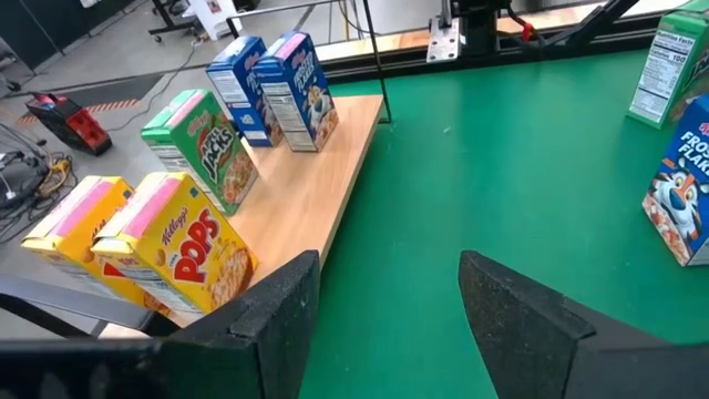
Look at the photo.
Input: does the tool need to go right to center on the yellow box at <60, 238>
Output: no
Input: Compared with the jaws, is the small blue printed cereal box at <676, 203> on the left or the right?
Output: Hmm, right.
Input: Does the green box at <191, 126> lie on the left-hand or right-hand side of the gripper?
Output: The green box at <191, 126>? left.
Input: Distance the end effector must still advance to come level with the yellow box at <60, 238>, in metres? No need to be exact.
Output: 0.13m or so.
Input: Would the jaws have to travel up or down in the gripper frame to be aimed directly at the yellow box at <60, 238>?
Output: You'd move down.
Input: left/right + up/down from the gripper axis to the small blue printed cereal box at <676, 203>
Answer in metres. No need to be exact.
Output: Move 0.25m right and 0.05m down.
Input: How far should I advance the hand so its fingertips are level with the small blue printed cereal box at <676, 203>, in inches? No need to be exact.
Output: Close to 7in.
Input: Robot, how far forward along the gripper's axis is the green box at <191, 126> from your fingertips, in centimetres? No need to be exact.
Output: The green box at <191, 126>: 26cm.
